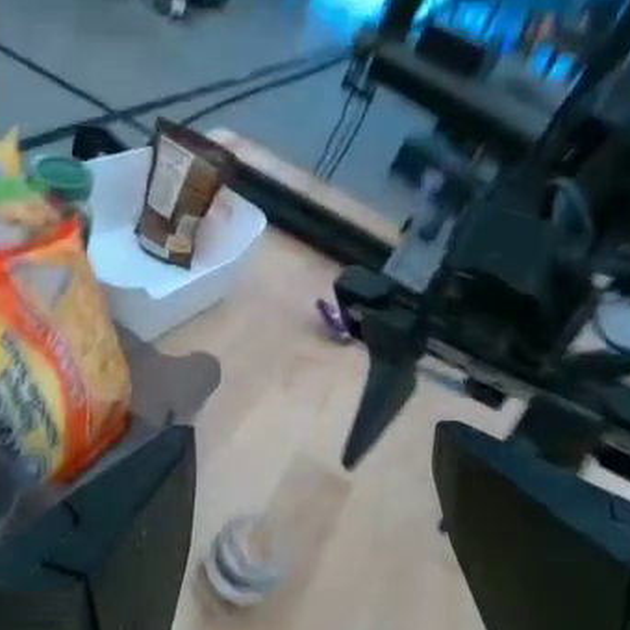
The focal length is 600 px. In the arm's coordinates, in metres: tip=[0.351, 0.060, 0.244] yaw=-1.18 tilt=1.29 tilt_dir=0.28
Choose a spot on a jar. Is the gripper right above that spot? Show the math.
Jar: pixel (251, 556)
Where the gripper would land: below the picture
Gap right in the picture ≈ 0.058 m
Gap up in the picture ≈ 0.101 m
Picture right, in the arm's axes = (cos(yaw), sin(yaw)) = (cos(-1.18), sin(-1.18)) = (0.381, -0.925)
Picture up, in the arm's axes = (-sin(yaw), cos(yaw)) = (0.925, 0.381)
Move = gap right × picture right + gap up × picture up = 0.058 × (0.381, -0.925) + 0.101 × (0.925, 0.381) = (0.116, -0.015) m
New position = tip + move = (0.351, 0.060) + (0.116, -0.015) = (0.467, 0.045) m
Distance to move = √(0.116² + (-0.015)²) = 0.117 m
Lined up (within 0.02 m)? 0.117 ≥ 0.02, so no
